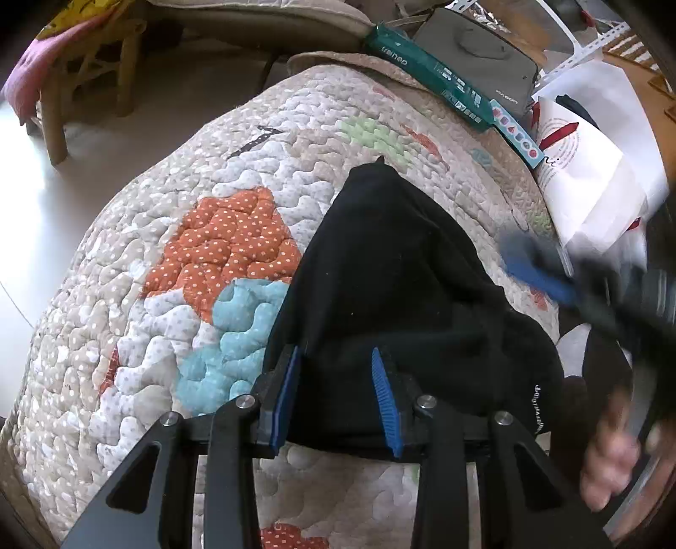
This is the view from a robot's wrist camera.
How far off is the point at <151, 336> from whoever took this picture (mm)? 99 mm
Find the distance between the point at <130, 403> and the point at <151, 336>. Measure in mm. 35 mm
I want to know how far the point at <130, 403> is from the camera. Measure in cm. 8.0 cm
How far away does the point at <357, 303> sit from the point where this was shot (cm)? 13.8 cm
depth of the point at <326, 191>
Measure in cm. 18.5 cm
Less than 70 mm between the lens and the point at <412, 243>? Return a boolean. false
